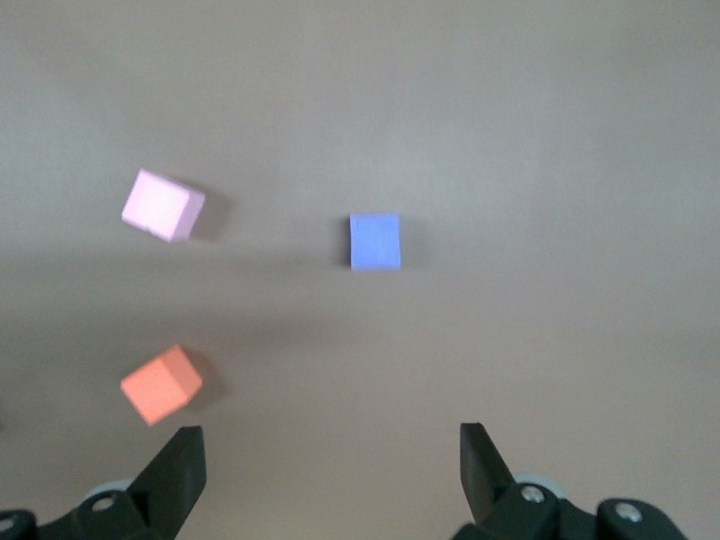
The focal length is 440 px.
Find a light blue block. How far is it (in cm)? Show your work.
Position in the image: (374, 231)
Edge pixels: (374, 214), (376, 269)
Size in pixels = √((376 - 374)² + (269 - 214)²) = 55 px
True size ≈ 6.6 cm
Distance from the camera = focal length × true size / size in pixels = 440 × 6.6 / 55 = 52.8 cm
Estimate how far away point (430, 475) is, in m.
0.623
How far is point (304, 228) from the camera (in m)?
0.568
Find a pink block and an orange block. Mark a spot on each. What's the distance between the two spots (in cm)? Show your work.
Pink block: at (163, 207), depth ≈ 49.9 cm
Orange block: at (165, 383), depth ≈ 53.1 cm
Difference across the image ≈ 21.1 cm
Depth difference = 53.1 - 49.9 = 3.2 cm
Total distance = √(difference across the image² + depth difference²) = √(21.1² + 3.2²) = 21.3 cm
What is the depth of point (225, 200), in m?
0.560
